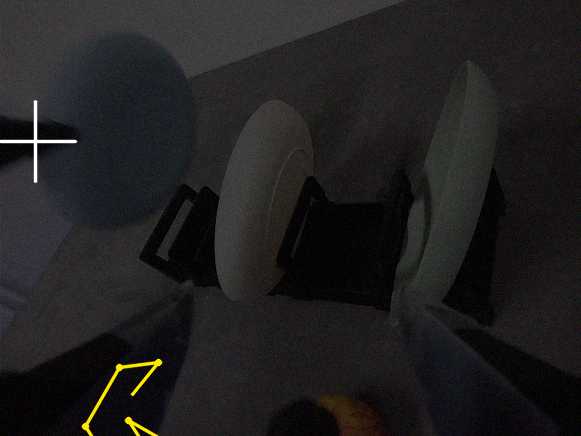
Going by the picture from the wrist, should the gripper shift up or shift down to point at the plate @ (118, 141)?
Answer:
Up
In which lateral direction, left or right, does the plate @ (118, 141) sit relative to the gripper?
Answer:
Left
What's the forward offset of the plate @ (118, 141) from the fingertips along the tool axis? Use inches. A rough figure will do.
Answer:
8 in
